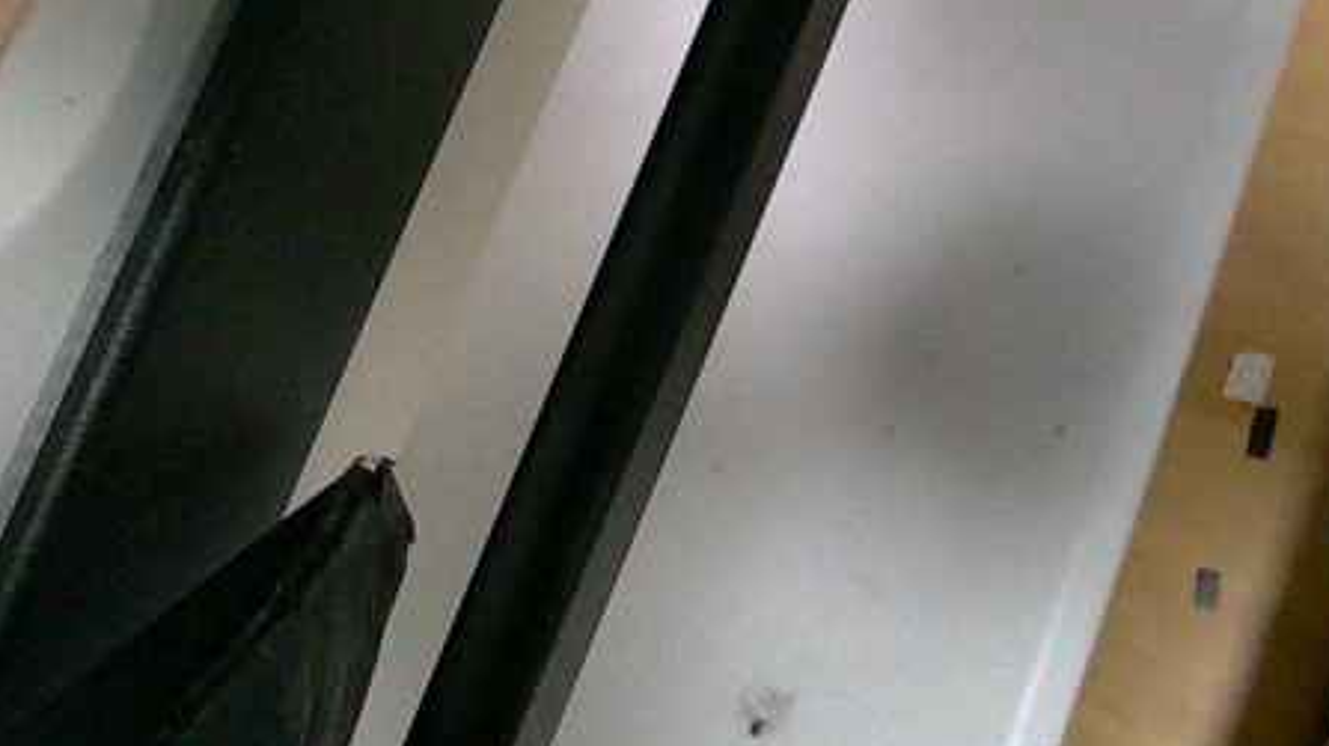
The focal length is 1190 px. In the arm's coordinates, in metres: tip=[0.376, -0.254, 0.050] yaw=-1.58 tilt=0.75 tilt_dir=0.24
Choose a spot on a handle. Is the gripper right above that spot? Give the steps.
Handle: pixel (664, 245)
Spot straight below the gripper: (939, 472)
Offset right in the picture ~ -0.012 m
Offset up in the picture ~ 0.017 m
Picture right, in the arm's axes = (cos(yaw), sin(yaw)) = (cos(-1.58), sin(-1.58)) = (-0.009, -1.000)
Picture up, in the arm's axes = (-sin(yaw), cos(yaw)) = (1.000, -0.009)
Move = offset right * picture right + offset up * picture up = -0.012 * (-0.009, -1.000) + 0.017 * (1.000, -0.009) = (0.017, 0.012) m
New position = tip + move = (0.376, -0.254) + (0.017, 0.012) = (0.393, -0.242) m
Distance to move = sqrt(0.017**2 + 0.012**2) = 0.021 m
Lined up (within 0.02 m)? 0.021 >= 0.02, so no
